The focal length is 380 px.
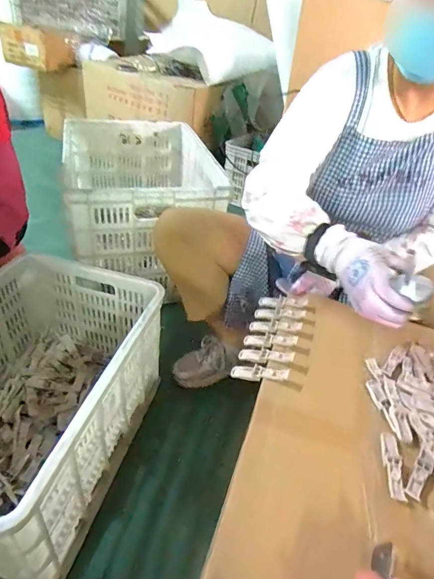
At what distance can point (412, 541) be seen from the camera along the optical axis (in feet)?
1.485

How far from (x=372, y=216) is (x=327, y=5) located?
105.3 cm

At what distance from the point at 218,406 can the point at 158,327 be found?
0.290m

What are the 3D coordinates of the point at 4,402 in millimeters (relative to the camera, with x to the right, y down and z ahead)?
(-468, 249, 849)

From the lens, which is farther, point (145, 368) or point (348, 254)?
point (145, 368)

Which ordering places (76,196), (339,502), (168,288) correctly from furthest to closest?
(168,288), (76,196), (339,502)

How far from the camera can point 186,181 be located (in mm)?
1634

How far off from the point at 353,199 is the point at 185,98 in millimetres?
1269

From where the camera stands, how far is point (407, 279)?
0.579 meters

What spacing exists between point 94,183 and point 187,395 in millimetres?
1089

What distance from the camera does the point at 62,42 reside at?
82.26 inches

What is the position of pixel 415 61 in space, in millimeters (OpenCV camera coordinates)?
(347, -399, 674)

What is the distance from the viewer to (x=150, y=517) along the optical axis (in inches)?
30.73

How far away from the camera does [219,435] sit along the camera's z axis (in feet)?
3.178

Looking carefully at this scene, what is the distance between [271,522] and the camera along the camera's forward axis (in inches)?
17.71

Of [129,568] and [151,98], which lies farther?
[151,98]

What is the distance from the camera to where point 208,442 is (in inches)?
37.30

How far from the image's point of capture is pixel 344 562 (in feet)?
1.390

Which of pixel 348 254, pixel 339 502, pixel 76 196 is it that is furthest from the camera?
pixel 76 196

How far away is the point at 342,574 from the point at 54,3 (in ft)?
8.535

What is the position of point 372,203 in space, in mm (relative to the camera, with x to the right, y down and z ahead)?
(322, -179, 797)

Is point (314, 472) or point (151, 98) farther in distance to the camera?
point (151, 98)

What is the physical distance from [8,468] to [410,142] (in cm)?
106.8
